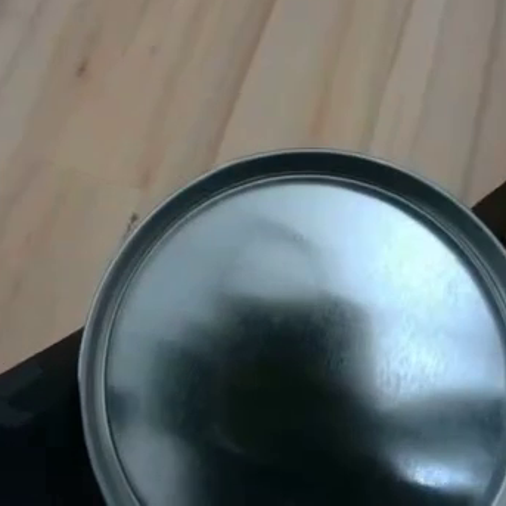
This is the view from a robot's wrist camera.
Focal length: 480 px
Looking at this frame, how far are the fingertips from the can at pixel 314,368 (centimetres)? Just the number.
3.9

